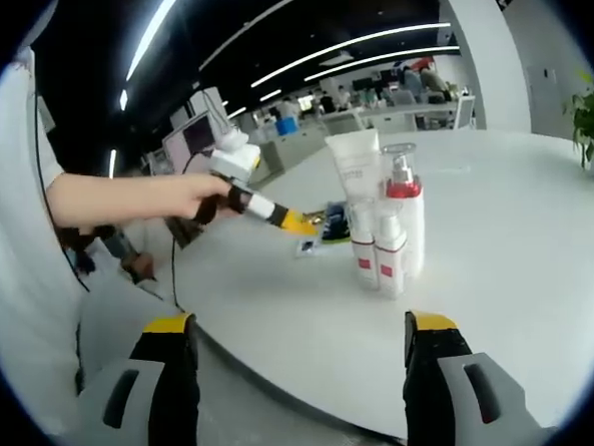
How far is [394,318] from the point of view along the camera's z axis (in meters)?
0.208

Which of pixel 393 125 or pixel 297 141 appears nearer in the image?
pixel 393 125

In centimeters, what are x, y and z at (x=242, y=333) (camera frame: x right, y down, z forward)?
(-7.6, 15.4, 26.2)

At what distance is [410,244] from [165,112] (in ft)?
2.764

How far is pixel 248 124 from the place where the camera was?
4.747m

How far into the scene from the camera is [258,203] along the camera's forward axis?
26.8cm

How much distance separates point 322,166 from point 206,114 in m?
0.498

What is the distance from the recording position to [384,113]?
2076 mm

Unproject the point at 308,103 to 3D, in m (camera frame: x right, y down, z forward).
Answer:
(0.261, -2.904, 4.592)

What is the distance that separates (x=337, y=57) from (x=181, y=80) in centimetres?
497.5

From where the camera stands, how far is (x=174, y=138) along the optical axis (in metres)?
0.759

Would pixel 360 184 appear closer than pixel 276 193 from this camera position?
Yes

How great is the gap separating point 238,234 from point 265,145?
10.897 ft

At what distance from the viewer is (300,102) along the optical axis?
4615 mm

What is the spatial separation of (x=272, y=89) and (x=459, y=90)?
4.335 meters

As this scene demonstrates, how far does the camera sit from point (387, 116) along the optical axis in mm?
2036

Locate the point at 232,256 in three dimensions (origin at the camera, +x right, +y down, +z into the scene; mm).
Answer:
(-145, 74, 461)

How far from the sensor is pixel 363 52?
11.388 ft

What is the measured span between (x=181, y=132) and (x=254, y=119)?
4.578 metres

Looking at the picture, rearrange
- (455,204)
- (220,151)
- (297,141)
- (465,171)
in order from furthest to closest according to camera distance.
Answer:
(297,141)
(465,171)
(455,204)
(220,151)

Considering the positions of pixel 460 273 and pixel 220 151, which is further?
pixel 220 151

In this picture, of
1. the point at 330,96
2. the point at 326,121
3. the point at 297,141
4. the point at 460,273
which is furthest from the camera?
the point at 330,96

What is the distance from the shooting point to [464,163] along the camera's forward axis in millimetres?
454
